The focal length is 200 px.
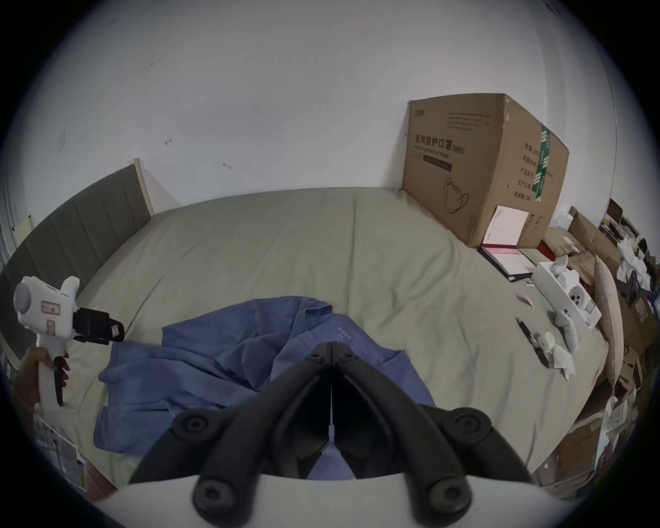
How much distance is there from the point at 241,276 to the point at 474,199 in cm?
69.3

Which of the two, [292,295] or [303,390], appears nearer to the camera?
[303,390]

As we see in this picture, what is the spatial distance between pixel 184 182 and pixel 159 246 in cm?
51.9

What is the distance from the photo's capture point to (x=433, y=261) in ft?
1.500

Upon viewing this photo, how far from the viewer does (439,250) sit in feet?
1.627

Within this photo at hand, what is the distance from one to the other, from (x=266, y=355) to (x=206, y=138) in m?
1.029

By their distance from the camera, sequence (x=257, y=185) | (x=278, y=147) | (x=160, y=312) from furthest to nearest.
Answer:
(x=257, y=185) → (x=278, y=147) → (x=160, y=312)

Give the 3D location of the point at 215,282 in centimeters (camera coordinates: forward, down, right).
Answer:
(39.5, 4.1, -26.0)

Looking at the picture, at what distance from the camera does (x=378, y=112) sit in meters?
0.745

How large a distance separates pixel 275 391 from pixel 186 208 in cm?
111.6

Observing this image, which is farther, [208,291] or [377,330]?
[208,291]

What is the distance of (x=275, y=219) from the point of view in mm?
640

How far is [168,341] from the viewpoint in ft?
0.862

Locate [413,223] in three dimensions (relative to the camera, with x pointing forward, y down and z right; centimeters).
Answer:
(62.5, -14.1, 28.9)

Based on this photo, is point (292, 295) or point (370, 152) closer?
point (292, 295)

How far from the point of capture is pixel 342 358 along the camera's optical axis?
87mm

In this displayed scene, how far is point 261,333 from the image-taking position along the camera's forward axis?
0.295 meters

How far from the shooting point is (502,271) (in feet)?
1.383

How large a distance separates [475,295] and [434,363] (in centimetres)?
21.4

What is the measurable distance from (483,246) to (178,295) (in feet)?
2.871

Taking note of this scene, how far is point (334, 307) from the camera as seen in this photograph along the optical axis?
1.138 feet

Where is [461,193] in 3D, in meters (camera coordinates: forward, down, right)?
(0.534, -0.241, 0.444)

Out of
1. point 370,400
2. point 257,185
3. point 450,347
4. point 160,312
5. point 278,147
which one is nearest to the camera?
point 370,400
